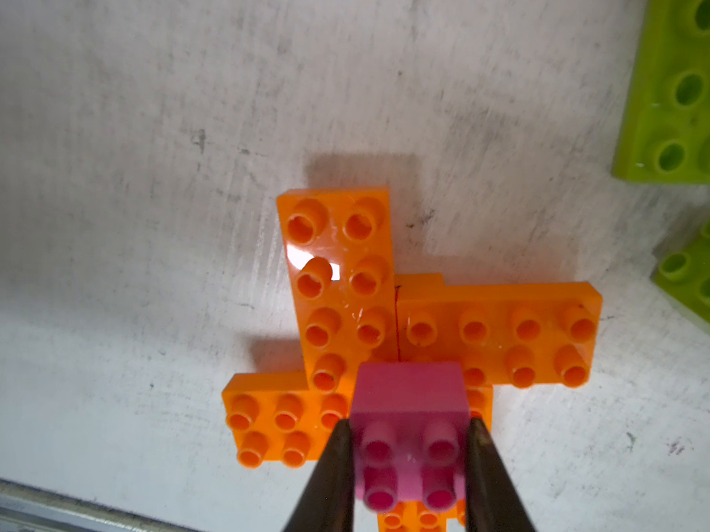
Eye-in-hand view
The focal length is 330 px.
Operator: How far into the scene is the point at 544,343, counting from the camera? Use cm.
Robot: ~10.1 centimetres
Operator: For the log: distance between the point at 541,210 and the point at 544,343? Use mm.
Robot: ~42 millimetres
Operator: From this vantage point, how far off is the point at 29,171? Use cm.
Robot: ~12.9 centimetres
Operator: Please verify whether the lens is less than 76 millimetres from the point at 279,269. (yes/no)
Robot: No
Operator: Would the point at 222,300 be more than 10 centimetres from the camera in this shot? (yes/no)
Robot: Yes
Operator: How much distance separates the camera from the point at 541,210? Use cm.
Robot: ~10.6 centimetres
